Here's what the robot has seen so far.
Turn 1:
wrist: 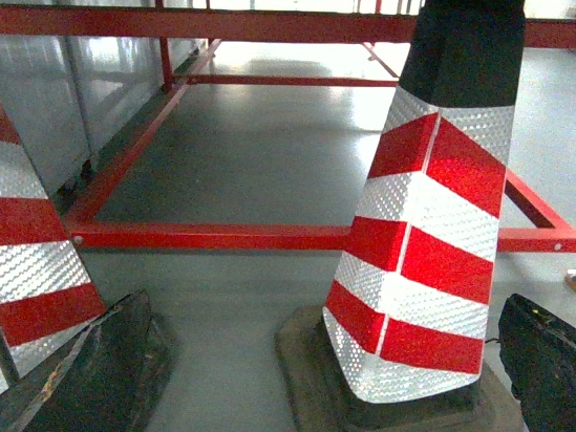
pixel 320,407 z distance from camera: 0.676 m
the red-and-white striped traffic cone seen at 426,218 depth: 0.491 m
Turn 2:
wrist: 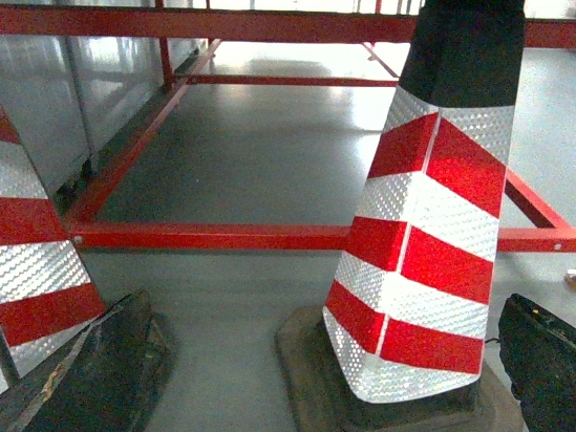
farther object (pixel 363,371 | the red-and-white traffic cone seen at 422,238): Pixel 363,371
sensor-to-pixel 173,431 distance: 0.662 m
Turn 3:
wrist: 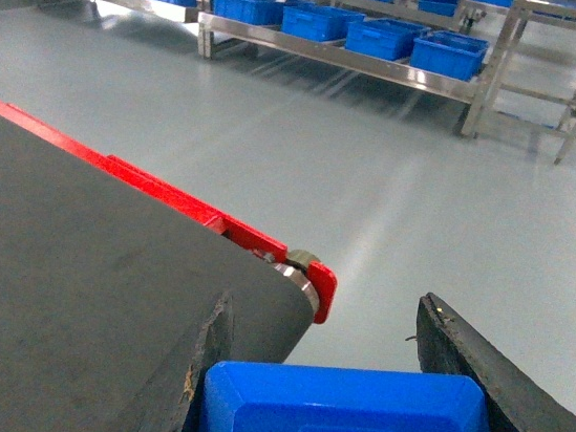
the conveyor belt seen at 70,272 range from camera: 0.456 m
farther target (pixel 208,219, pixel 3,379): Pixel 208,219
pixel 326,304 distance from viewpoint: 0.521 m
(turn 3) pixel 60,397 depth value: 0.348 m
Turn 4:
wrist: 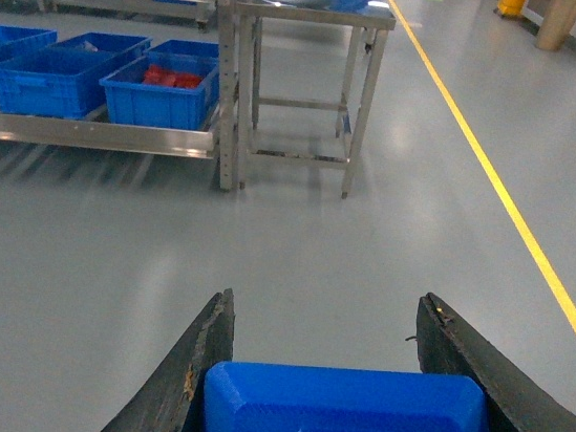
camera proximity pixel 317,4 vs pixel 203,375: Pixel 203,375
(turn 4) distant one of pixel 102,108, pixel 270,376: Pixel 102,108
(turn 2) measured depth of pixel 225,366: 0.773 m
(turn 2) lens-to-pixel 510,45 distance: 0.431 m
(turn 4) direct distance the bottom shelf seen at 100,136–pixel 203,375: 1.672 m
